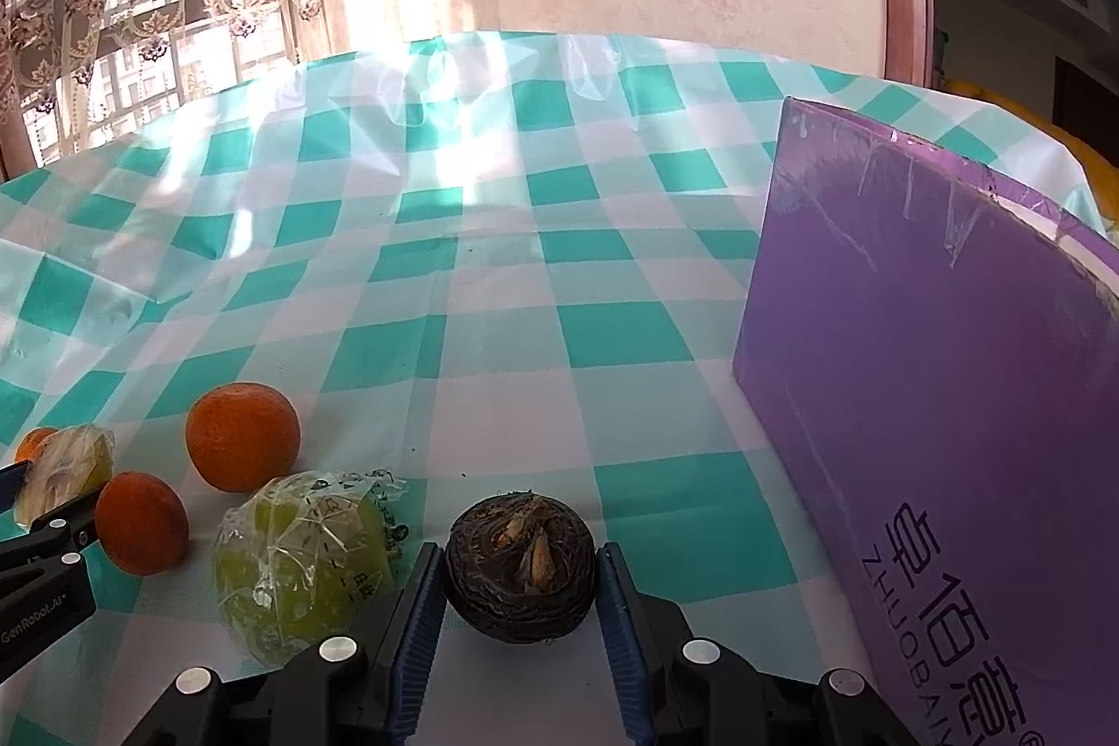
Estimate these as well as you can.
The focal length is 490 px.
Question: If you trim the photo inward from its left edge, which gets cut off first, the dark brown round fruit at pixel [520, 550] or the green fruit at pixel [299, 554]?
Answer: The green fruit.

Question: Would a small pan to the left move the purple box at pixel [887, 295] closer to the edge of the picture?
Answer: Yes.

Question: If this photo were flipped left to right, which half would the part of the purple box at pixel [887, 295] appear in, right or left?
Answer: Left.

